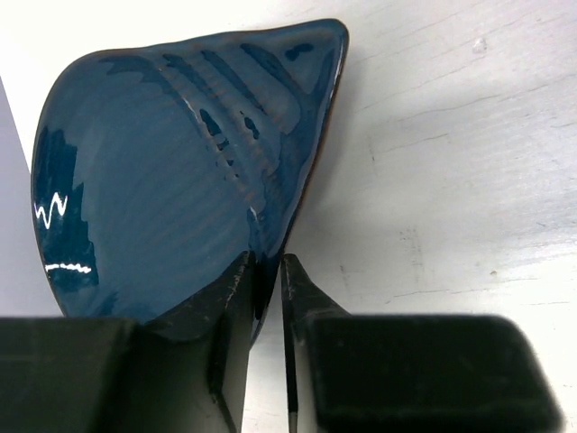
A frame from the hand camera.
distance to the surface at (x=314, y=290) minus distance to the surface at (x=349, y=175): -0.04 m
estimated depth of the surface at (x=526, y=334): 0.12 m
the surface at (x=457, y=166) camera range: 0.12 m
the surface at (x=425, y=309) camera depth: 0.14 m
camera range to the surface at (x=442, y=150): 0.12 m
